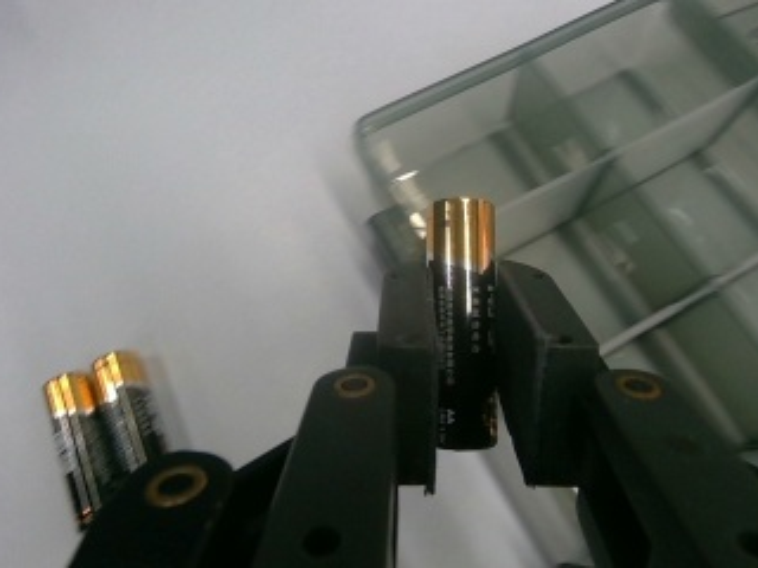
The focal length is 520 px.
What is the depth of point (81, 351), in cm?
18.0
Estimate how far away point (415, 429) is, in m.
0.07
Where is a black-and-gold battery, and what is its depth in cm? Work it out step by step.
Pixel: (84, 455)
Edge pixels: (61, 454), (104, 442)
Size in pixels = sqrt((104 - 61)^2 + (454 - 442)^2) = 45 px
Physical size: about 1.4 cm
Distance = focal length * physical size / size in pixels = 520 * 1.4 / 45 = 16.2 cm
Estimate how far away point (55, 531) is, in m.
0.16
